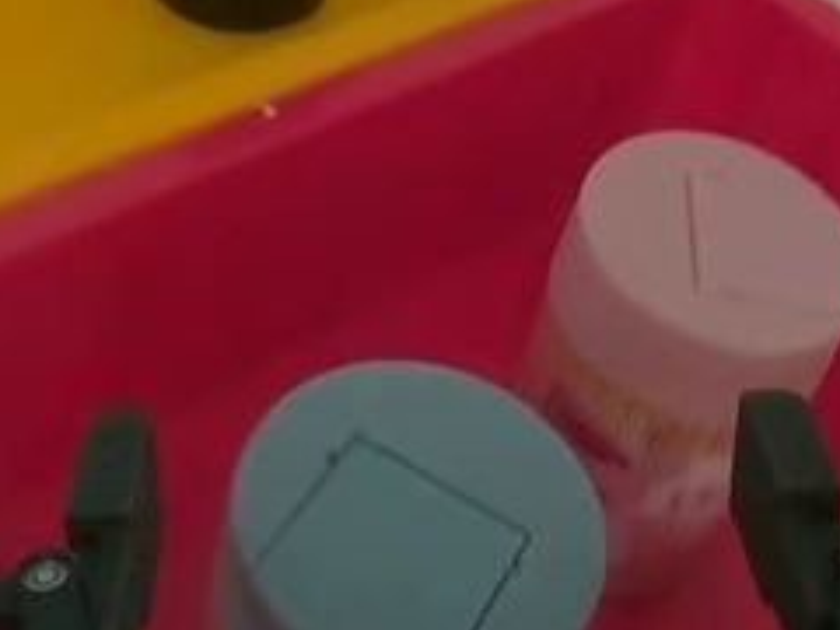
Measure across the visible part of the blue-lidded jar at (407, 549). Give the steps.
Real size ≈ 4.9 cm
Edge pixels: (229, 549), (607, 549)
Size in pixels = 607 − 229 = 378 px
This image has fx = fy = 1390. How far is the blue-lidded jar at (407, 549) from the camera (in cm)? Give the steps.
Distance = focal length × real size ÷ size in pixels = 1390 × 4.9 ÷ 378 = 18.0 cm
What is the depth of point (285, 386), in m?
0.290
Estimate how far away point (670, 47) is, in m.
0.328
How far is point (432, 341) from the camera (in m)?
0.307
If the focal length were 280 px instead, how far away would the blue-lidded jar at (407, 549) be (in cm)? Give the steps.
Distance = focal length × real size ÷ size in pixels = 280 × 4.9 ÷ 378 = 3.6 cm
